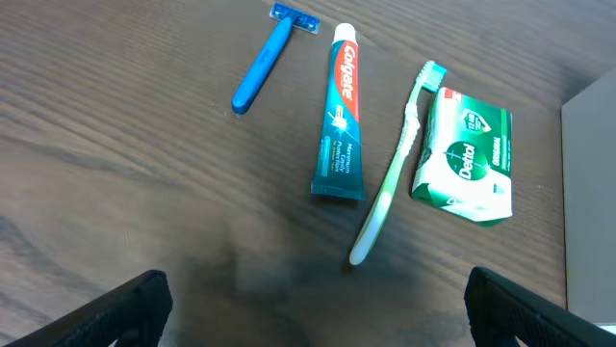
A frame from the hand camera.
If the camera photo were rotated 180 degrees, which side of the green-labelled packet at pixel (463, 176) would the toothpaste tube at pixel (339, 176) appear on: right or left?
right
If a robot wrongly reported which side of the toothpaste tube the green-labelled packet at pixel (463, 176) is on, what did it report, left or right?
left
